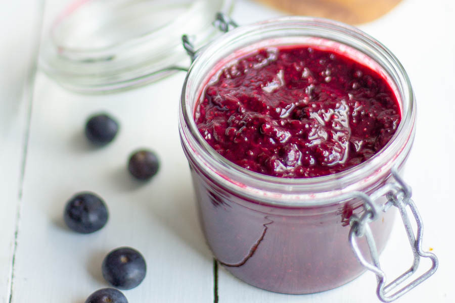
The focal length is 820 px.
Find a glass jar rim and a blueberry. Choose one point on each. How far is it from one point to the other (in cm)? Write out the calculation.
Glass jar rim: at (301, 186), depth ≈ 26.3 cm
Blueberry: at (85, 213), depth ≈ 32.6 cm
Gap across the image ≈ 8.1 cm
Depth gap = 32.6 - 26.3 = 6.3 cm
Distance = √(gap across the image² + depth gap²) = √(8.1² + 6.3²) = 10.3 cm
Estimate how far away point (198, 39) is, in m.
0.371
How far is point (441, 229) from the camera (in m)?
0.323
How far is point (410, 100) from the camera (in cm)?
28.0
